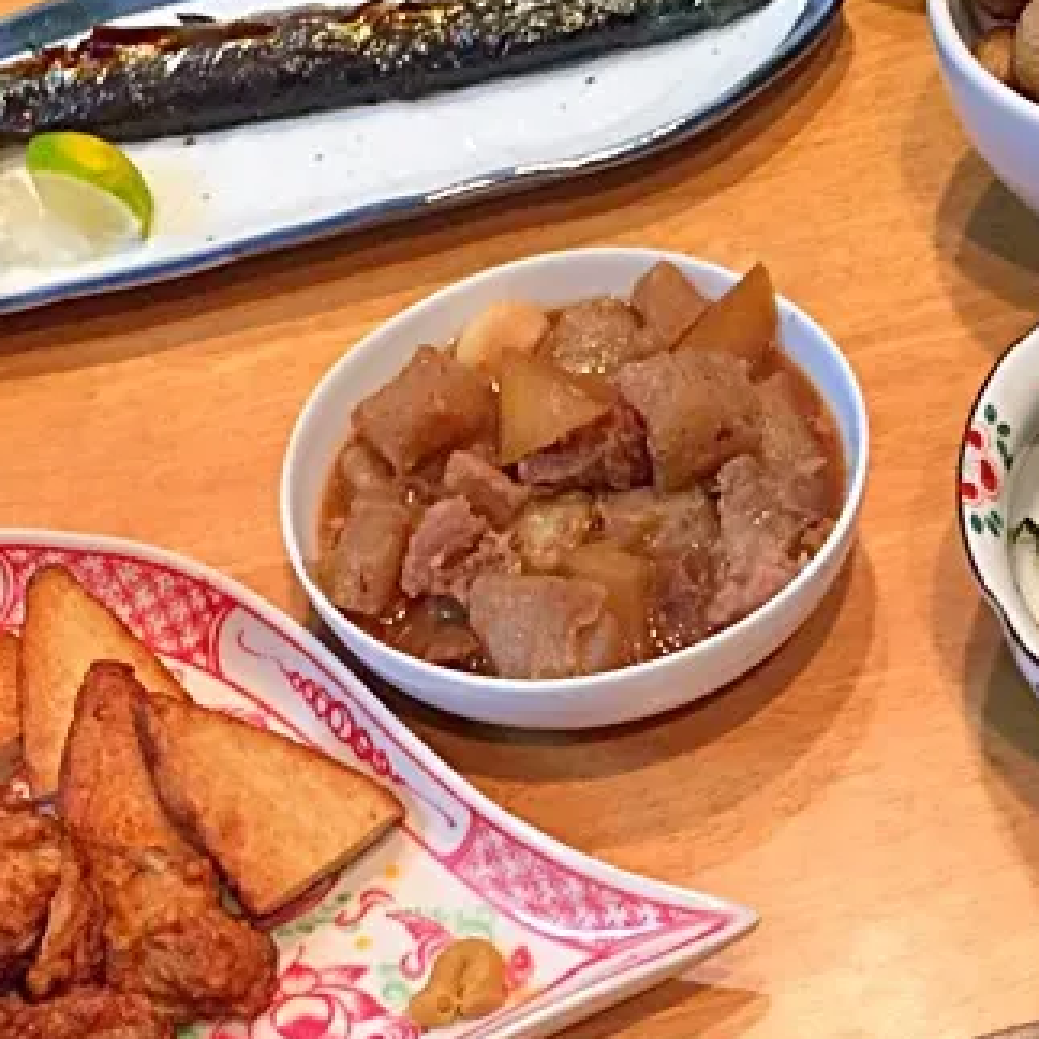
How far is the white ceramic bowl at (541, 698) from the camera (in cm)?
56.0
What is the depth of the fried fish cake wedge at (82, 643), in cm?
56.0
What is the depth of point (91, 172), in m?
0.655
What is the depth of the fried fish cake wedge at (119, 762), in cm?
53.0
